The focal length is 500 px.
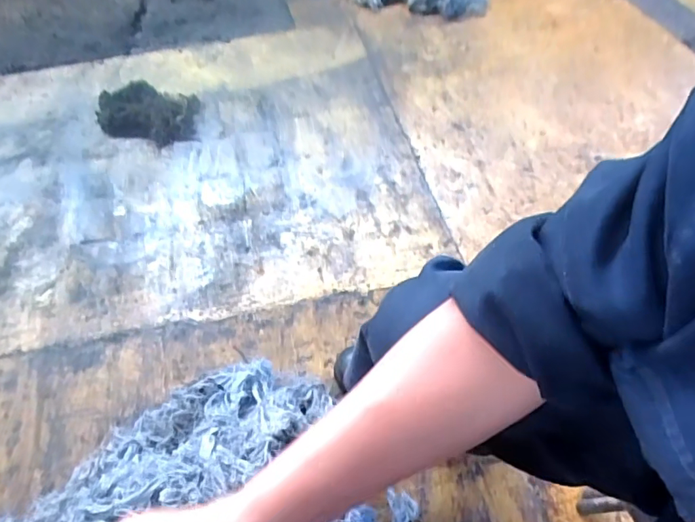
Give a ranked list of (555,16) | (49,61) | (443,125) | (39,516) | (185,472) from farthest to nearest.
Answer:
(49,61)
(555,16)
(443,125)
(39,516)
(185,472)

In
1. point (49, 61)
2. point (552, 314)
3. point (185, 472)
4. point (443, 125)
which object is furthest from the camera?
point (49, 61)

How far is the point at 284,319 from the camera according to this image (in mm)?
912

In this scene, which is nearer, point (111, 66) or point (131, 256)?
point (131, 256)

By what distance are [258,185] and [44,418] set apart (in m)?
0.614

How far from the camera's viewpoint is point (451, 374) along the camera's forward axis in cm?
29.7

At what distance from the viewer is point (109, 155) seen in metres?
1.239

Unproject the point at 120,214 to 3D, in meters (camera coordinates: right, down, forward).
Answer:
(-0.503, -0.104, 1.110)

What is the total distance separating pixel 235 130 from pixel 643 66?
1010mm

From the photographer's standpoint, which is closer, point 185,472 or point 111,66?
point 185,472

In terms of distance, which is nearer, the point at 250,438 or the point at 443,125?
the point at 250,438

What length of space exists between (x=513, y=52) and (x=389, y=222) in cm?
61.7

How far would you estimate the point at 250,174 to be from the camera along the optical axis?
1171 millimetres

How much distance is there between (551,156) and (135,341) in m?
0.942

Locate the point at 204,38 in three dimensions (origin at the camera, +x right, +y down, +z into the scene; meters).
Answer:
(-0.471, -0.732, 1.647)

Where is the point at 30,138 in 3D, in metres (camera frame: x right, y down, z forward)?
(-0.827, -0.321, 1.307)

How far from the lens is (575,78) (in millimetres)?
1206

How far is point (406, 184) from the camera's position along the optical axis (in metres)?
1.099

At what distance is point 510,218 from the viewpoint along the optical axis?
103.7 cm

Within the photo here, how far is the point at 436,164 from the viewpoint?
1.131 m

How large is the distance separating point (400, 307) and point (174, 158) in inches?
38.89

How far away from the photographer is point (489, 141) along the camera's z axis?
1.134 meters

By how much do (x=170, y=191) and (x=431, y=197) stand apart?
0.586 m
